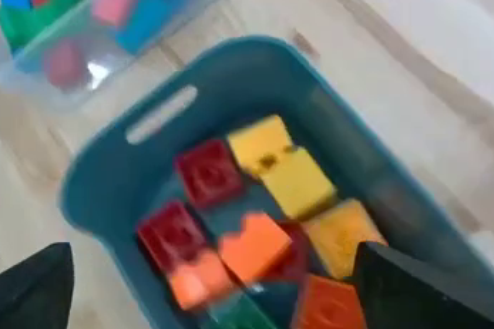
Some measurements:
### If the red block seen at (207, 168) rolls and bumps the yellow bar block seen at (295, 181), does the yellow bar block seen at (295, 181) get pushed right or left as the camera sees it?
right

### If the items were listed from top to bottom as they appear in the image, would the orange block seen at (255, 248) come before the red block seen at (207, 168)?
no

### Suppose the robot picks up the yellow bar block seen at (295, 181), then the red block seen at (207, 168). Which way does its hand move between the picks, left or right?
left

